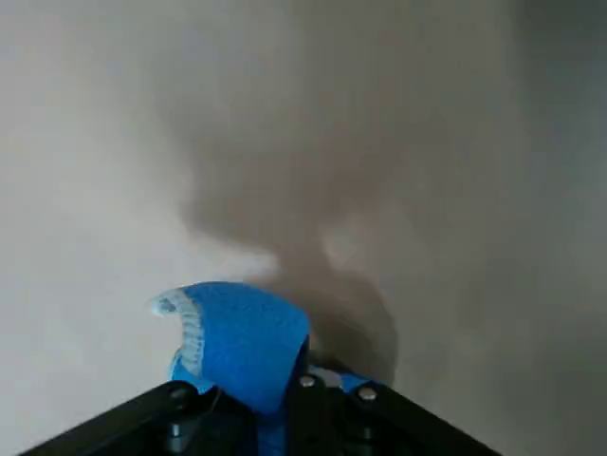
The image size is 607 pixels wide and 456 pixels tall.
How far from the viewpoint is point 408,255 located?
191 mm

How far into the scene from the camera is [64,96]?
6.52 inches

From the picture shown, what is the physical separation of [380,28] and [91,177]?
0.493 ft

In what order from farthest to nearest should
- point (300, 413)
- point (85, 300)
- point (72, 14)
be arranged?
1. point (85, 300)
2. point (72, 14)
3. point (300, 413)

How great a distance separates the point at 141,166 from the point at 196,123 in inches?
1.37

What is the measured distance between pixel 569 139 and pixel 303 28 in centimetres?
13.3

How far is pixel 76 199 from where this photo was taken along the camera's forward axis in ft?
0.595

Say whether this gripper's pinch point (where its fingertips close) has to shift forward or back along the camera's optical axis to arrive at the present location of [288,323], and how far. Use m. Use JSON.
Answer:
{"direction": "back", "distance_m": 0.029}

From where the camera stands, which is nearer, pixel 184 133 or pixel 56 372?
pixel 184 133

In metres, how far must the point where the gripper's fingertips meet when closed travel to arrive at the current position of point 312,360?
0.061

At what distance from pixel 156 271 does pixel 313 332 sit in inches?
3.60

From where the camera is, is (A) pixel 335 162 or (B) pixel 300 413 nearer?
(B) pixel 300 413

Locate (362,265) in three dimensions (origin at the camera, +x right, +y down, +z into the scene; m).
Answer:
(0.030, 0.017, 0.193)

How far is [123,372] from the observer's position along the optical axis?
216 millimetres

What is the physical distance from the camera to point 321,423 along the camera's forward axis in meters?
0.082

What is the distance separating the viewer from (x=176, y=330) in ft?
0.677

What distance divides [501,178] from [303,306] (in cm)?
11.9

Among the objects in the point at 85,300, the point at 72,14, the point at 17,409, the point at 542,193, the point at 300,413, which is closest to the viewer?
the point at 300,413

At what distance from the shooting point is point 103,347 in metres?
0.210

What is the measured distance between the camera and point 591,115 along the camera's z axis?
16.8 cm

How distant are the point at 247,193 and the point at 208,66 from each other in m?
0.059

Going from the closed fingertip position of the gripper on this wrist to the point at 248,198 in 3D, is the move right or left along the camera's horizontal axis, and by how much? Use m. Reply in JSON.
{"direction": "left", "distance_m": 0.020}

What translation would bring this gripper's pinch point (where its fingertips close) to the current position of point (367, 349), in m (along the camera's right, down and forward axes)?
(0.044, 0.015, 0.054)

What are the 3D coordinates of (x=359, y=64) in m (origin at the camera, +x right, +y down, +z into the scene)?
(0.024, -0.074, 0.161)

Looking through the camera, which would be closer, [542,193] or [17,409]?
[542,193]

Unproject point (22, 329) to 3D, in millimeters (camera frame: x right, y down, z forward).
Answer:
(-160, 54, 207)

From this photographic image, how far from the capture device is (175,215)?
0.184 meters
